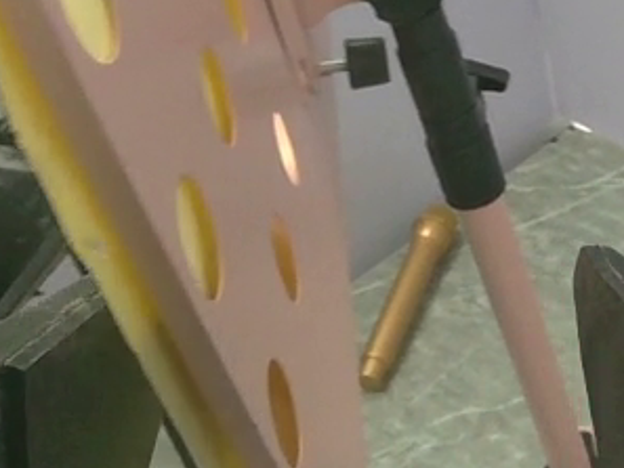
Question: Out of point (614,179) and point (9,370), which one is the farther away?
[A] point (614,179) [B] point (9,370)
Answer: A

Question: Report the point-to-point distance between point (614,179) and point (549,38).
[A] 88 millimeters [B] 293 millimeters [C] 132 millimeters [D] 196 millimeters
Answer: D

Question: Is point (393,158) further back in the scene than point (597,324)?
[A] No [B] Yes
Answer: B

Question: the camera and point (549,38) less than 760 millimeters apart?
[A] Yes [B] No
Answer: B

